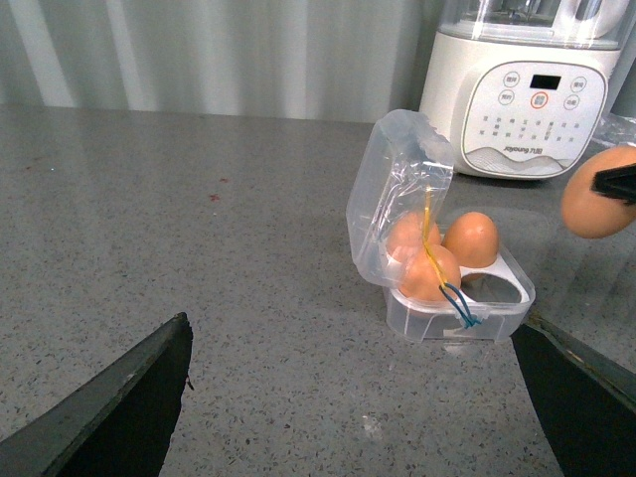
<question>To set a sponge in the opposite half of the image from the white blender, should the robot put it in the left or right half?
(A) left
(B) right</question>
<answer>(A) left</answer>
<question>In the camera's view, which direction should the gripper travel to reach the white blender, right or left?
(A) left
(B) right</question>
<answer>(B) right</answer>
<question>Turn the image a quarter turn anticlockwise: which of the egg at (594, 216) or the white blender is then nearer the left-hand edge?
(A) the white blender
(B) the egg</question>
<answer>(A) the white blender</answer>
